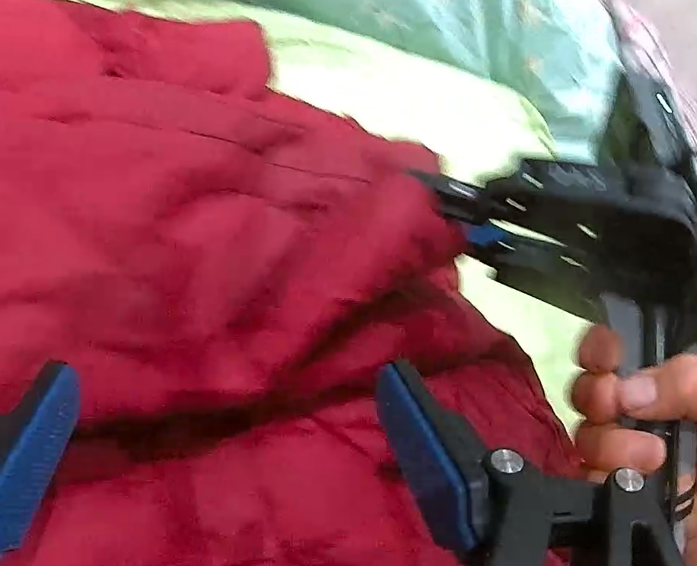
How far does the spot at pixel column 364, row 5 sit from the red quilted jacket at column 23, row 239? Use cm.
51.6 cm
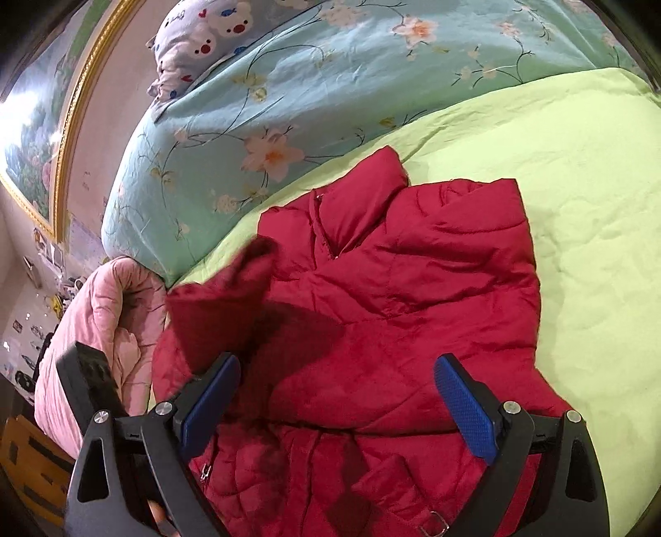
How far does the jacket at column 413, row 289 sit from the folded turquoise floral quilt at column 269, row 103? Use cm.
34.9 cm
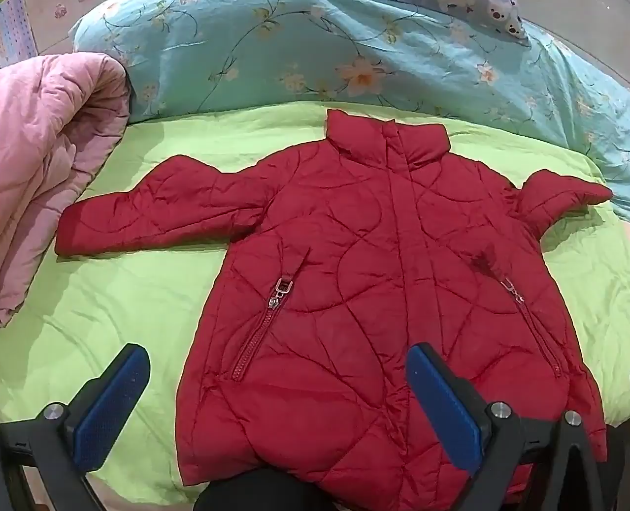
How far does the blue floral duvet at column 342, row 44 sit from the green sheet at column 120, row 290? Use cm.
62.1 cm
